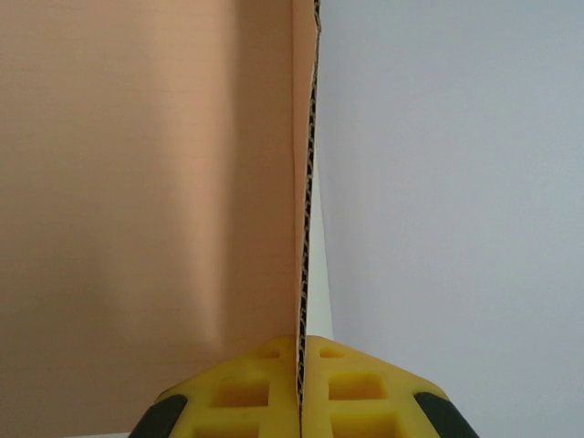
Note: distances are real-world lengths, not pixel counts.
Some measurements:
**What distance separates point (547, 238) from point (424, 263)? Reply in plain English.**
approx 5.4 inches

**Which is farther from the spot the photo was taken from, point (547, 238) or point (383, 339)? Reply in plain English.**
Point (383, 339), I'd say.

**What distance separates point (450, 85) from the camera? Reply in plain English.**
Point (450, 85) sits about 15.8 inches away.

**What distance is point (424, 263) from the camera at? Reply in plain English.**
Looks like 17.5 inches.

**Tell me how far into the scene point (401, 362) sits, measured from the camera. Reply in plain English.**
18.8 inches, roughly.

**If you measured straight from point (428, 300) to point (550, 245) with a ruler, what would you get? Reply in plain English.**
Around 5.9 inches.

**Compute the norm of the vector from point (401, 362) to point (383, 339). Reply in plain English.**
approx 1.5 inches

**point (550, 245) further than 6 inches from cam**
Yep.

